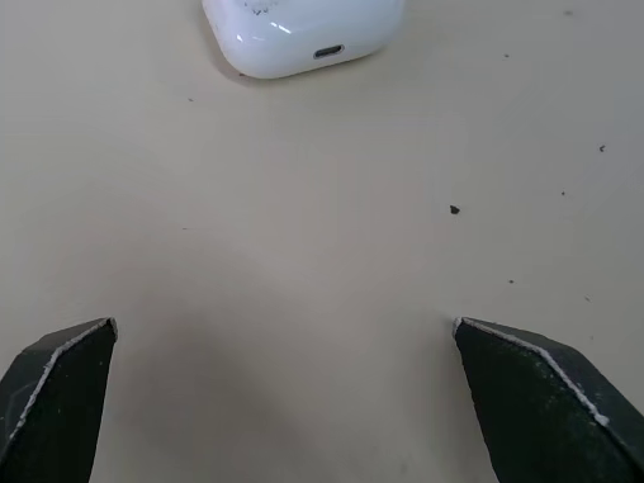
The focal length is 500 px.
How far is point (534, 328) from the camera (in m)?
0.105
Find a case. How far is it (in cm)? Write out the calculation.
Position in the image: (302, 31)
Edges: (216, 39), (389, 39)
Span in the image = 389 − 216 = 173 px
Physical span ≈ 4.5 cm
Depth = focal length × physical span / span in the image = 500 × 4.5 / 173 = 13.0 cm
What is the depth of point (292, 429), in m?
0.099
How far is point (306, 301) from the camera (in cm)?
10.9
